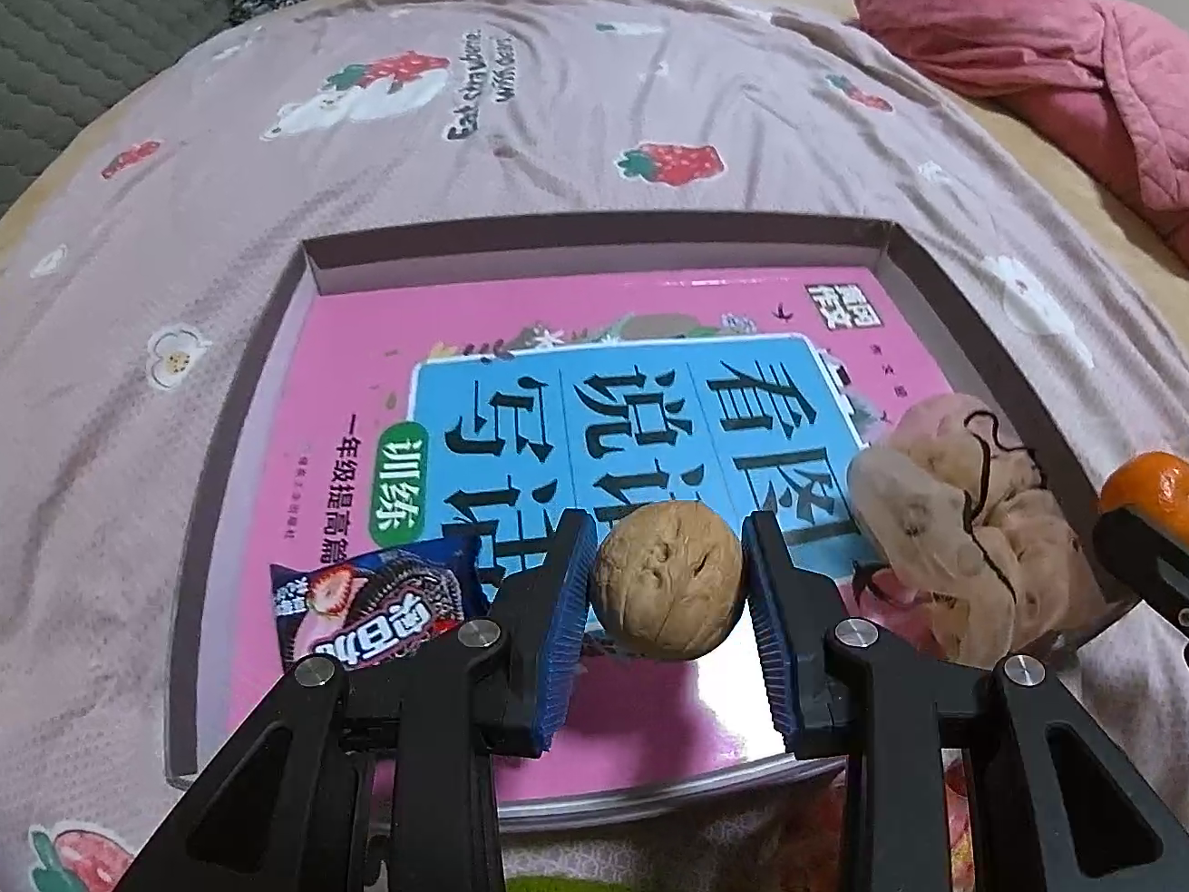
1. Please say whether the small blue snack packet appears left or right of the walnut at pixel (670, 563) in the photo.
Left
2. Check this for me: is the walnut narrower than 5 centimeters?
Yes
